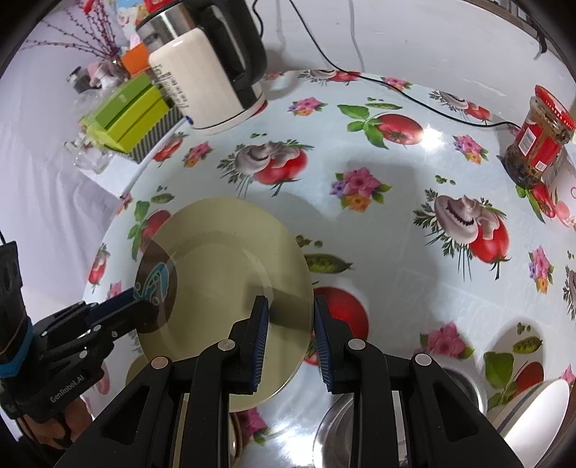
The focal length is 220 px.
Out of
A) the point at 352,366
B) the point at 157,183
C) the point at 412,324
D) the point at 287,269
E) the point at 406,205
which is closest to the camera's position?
the point at 352,366

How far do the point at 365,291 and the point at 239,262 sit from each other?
104 millimetres

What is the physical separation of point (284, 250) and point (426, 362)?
0.097 m

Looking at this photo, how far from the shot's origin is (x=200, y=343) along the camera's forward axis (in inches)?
5.50

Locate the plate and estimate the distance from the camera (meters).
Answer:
(223, 273), 0.148 meters

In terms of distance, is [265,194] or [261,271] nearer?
[261,271]

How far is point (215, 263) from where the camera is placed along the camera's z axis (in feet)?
0.497

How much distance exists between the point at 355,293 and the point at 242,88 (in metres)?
0.302

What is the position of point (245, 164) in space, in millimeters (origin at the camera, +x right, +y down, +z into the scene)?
(-53, -102, 265)

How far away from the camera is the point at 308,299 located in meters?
0.120

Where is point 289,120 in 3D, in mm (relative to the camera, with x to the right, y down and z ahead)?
(3, -180, 283)

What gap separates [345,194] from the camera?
0.212m

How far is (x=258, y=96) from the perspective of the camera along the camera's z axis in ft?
0.983

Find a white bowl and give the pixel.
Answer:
(536, 413)

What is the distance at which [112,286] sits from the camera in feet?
0.840

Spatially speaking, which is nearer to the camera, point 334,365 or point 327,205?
point 334,365

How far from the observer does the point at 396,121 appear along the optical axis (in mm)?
238

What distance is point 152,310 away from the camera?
0.486ft

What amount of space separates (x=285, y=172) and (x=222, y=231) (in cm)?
12.4
